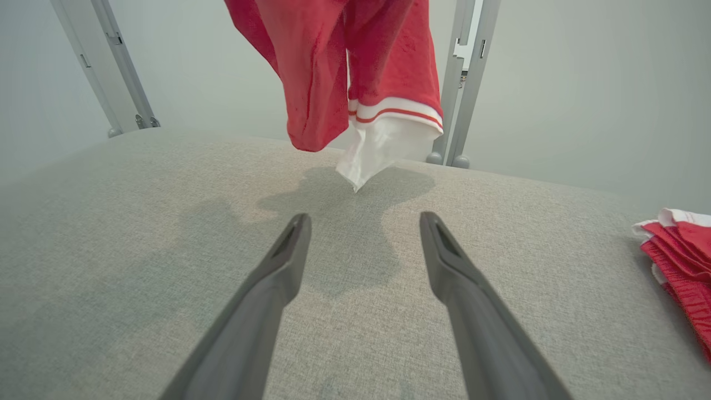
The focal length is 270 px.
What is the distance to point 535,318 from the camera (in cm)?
20.3

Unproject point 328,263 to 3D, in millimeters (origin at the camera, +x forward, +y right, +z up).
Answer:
(244, -23, -57)

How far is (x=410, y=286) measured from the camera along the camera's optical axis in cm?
22.4

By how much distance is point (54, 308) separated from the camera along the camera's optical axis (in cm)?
21.4

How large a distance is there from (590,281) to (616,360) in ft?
0.227

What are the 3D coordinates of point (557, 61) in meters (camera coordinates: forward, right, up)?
(0.531, 0.407, 0.276)

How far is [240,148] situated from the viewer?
17.77 inches

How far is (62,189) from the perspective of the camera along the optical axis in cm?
35.2

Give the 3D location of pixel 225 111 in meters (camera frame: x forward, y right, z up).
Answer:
(0.856, -0.406, 0.275)

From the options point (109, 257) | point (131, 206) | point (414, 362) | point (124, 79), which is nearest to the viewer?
point (414, 362)

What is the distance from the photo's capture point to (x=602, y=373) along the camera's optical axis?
17.2 centimetres

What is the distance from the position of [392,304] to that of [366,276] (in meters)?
0.032

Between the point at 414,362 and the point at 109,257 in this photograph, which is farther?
the point at 109,257

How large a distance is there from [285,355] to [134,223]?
23.4cm

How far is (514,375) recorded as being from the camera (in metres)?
0.053

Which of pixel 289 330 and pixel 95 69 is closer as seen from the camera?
pixel 289 330

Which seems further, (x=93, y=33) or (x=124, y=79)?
(x=124, y=79)

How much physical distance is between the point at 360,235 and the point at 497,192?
7.79 inches

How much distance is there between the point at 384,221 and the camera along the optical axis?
0.289m

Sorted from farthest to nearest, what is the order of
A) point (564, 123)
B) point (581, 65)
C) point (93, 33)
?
point (93, 33)
point (564, 123)
point (581, 65)

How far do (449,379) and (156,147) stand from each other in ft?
1.728

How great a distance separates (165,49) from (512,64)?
37.03 inches

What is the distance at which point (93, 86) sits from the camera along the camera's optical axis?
0.777 meters
